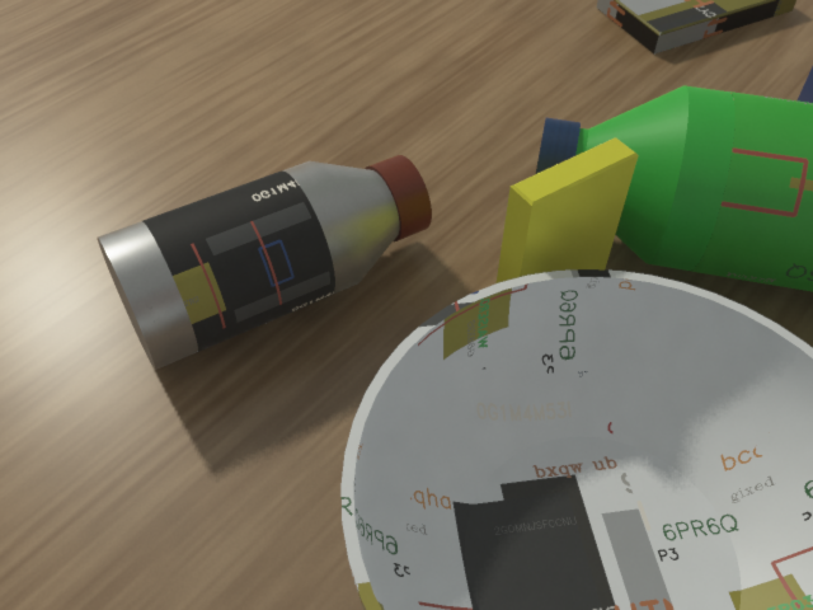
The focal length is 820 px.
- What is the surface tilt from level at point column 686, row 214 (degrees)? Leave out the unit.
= 71
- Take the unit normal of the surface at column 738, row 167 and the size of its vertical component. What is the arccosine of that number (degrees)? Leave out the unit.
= 39
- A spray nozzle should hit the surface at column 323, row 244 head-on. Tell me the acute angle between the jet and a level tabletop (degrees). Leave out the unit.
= 34
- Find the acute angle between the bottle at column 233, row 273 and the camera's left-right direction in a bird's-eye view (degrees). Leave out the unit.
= 31
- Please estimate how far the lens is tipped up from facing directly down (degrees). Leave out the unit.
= 40
